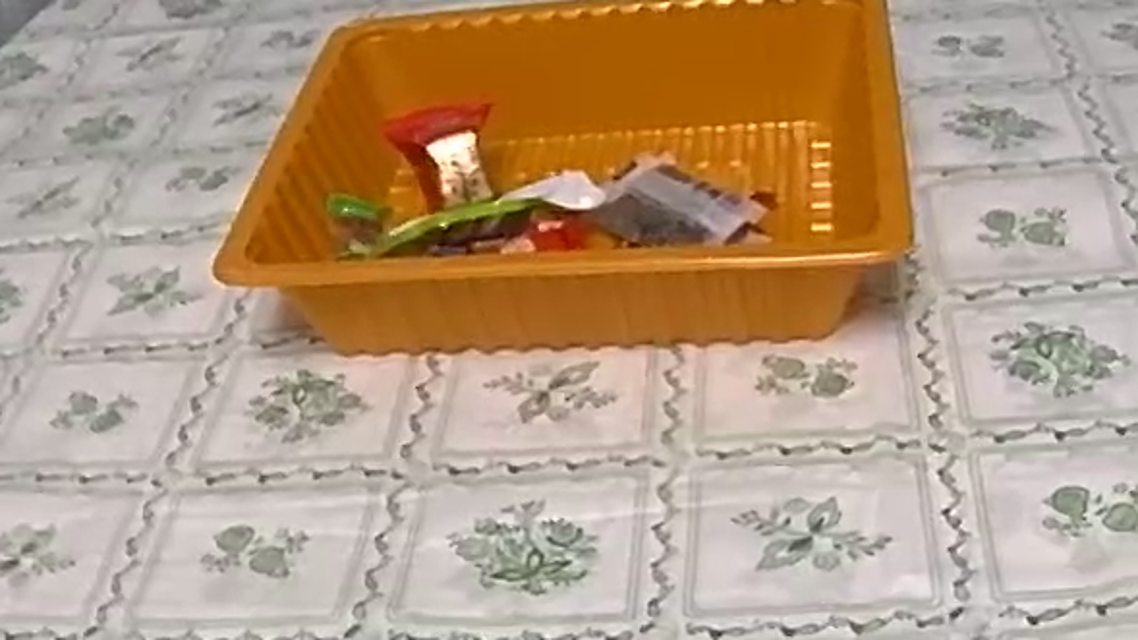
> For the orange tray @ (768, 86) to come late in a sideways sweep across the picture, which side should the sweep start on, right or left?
Left.
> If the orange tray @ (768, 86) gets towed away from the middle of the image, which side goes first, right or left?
Right.
